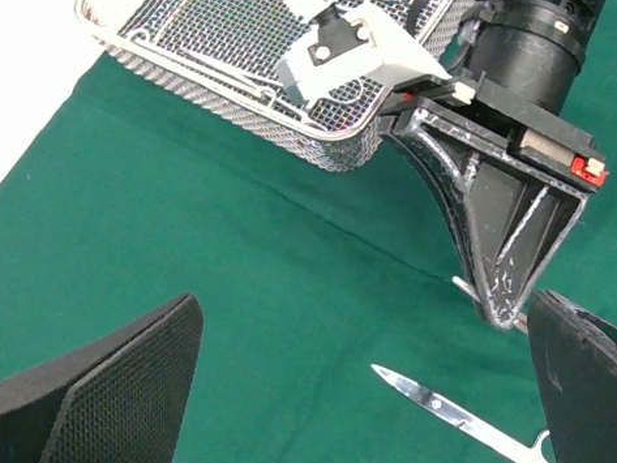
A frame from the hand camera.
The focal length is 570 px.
Estimate the real-world distance between point (197, 107) and point (107, 275).
Answer:
The distance is about 0.147 m.
Estimate how far from the lens point (197, 107) is.
Answer:
About 0.460 m from the camera.
Camera-to-point (230, 371) range?
Answer:
0.382 m or so.
I want the one farther from the camera, point (273, 265) or point (451, 191).
Answer:
Probably point (273, 265).
How far is point (107, 275) from me, looking through this camera?
Answer:
Point (107, 275) sits about 0.425 m away.
What depth does the camera see point (596, 418) at?
Answer:
Estimated at 0.099 m.
